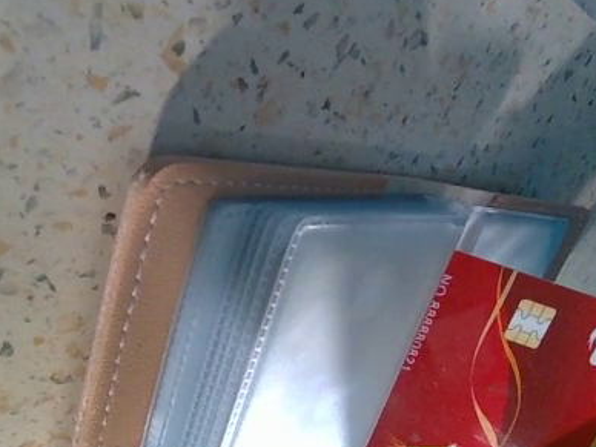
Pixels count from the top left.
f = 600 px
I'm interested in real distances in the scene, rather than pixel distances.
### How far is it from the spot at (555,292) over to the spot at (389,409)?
~4.6 centimetres

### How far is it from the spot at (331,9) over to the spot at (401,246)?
~4.4 centimetres

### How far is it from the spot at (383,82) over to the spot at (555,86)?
~7.3 centimetres

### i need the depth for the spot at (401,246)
~11.5 centimetres

